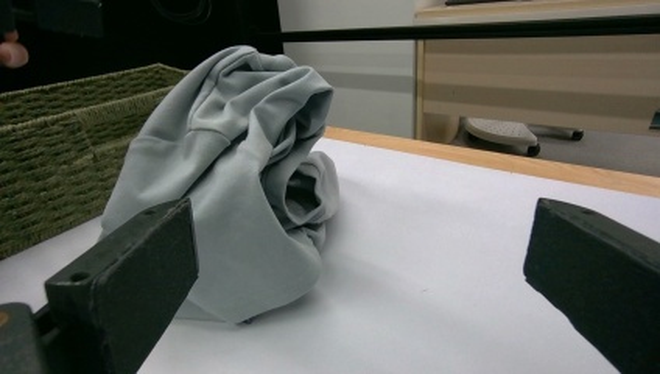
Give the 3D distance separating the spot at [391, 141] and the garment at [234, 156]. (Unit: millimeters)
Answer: About 396 millimeters.
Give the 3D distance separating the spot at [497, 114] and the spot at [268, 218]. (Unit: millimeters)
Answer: About 1413 millimeters.
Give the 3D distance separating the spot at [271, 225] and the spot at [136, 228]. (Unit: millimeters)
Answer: About 136 millimeters.
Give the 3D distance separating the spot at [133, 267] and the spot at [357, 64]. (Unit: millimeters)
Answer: About 1642 millimeters.
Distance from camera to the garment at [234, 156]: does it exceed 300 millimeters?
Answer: no
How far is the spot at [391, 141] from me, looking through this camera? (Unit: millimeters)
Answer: Approximately 563 millimeters.
